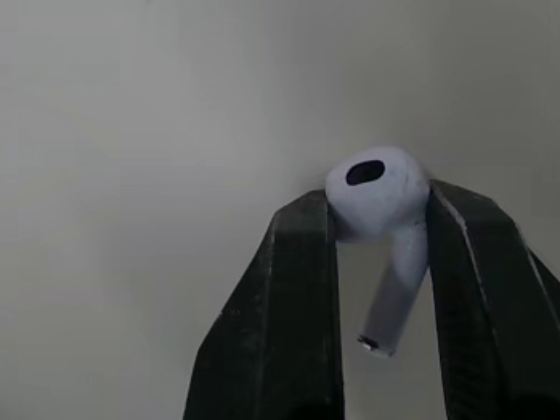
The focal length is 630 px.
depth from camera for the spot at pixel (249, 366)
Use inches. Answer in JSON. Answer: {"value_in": 2.6}
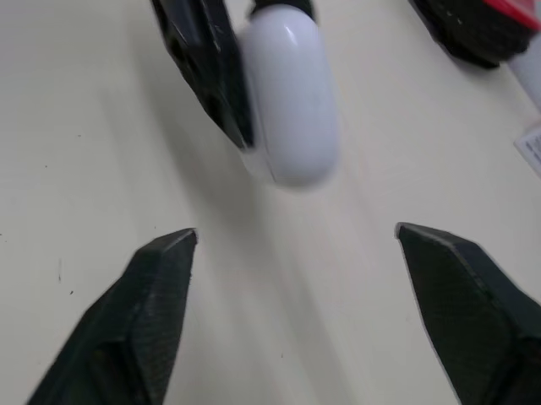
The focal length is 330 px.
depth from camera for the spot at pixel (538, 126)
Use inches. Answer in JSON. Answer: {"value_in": 17.9}
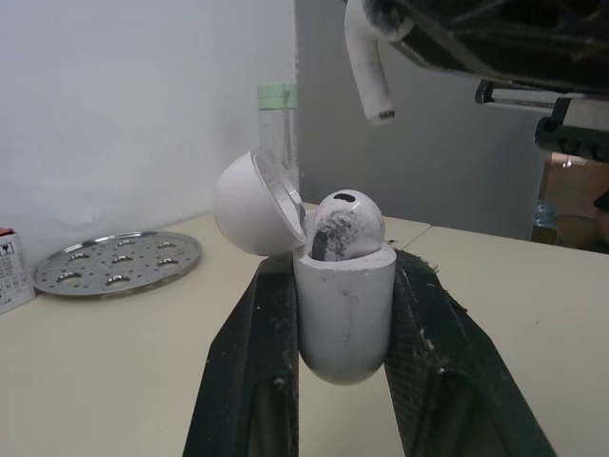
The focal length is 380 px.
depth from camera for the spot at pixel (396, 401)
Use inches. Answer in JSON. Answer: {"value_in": 2.9}
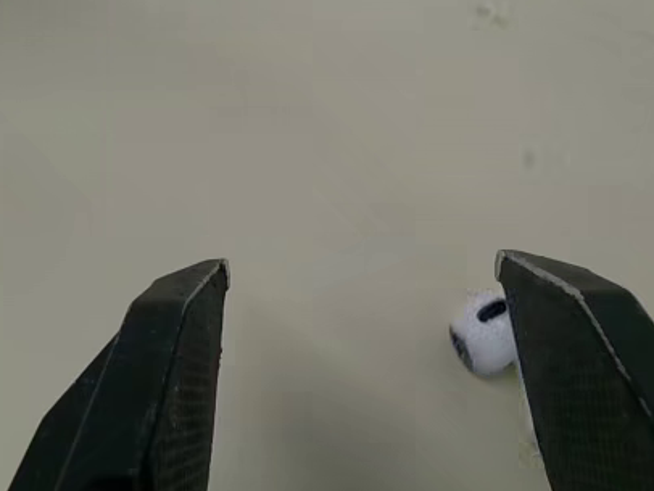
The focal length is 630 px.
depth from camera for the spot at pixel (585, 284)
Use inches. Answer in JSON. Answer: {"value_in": 3.1}
